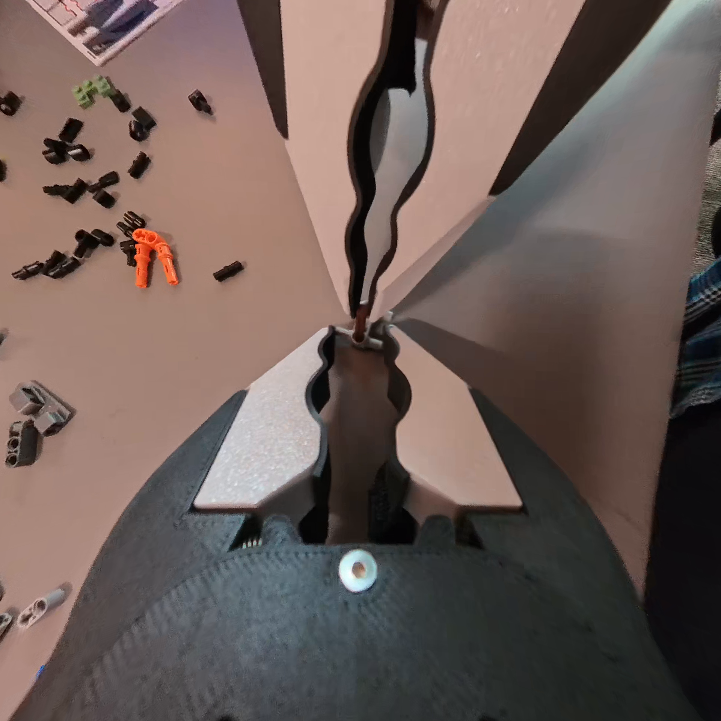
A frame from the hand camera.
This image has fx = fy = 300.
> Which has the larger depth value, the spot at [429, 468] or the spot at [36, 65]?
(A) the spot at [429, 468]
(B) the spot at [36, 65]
B
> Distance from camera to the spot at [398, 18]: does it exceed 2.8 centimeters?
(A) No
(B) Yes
B
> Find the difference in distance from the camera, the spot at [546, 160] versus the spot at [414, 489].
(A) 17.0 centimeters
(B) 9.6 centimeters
B
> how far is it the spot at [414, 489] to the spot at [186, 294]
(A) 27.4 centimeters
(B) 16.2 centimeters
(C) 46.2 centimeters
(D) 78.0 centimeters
B
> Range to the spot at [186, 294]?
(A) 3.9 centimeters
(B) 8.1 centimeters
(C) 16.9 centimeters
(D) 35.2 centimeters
C
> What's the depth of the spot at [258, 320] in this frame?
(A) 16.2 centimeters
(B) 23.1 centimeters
A
